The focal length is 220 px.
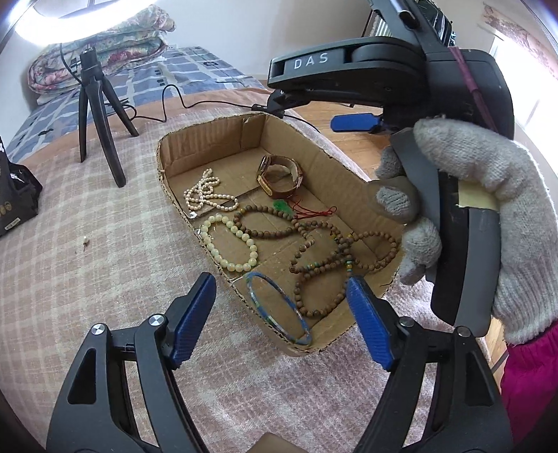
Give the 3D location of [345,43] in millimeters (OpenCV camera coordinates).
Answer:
(31, -85, 71)

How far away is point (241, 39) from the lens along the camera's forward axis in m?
1.12

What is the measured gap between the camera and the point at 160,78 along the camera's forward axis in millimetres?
539

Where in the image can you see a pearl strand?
(208,195)

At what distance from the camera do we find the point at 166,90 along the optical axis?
46.7cm

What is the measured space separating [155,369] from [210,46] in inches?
67.28

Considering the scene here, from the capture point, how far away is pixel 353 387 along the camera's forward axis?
155 millimetres

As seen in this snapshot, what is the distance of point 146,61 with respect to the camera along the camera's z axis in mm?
639

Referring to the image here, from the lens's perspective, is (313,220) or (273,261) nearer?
(273,261)

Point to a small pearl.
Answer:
[85, 240]

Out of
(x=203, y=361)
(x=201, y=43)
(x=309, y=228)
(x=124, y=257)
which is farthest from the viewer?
(x=201, y=43)

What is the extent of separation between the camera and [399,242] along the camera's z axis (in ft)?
0.68

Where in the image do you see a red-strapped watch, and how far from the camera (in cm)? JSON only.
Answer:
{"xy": [280, 176], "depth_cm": 28.9}

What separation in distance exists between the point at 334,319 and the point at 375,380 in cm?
8.7

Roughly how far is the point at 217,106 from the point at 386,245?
1.347ft

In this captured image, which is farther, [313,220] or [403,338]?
[313,220]

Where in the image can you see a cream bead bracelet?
(231, 243)

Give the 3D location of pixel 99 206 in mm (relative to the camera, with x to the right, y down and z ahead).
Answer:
(-232, -24, 211)

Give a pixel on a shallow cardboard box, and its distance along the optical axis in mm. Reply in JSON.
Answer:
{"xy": [211, 132], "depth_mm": 254}

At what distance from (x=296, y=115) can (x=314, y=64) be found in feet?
1.35

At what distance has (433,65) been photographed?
53mm

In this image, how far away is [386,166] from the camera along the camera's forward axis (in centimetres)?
11.5

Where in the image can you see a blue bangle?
(277, 308)
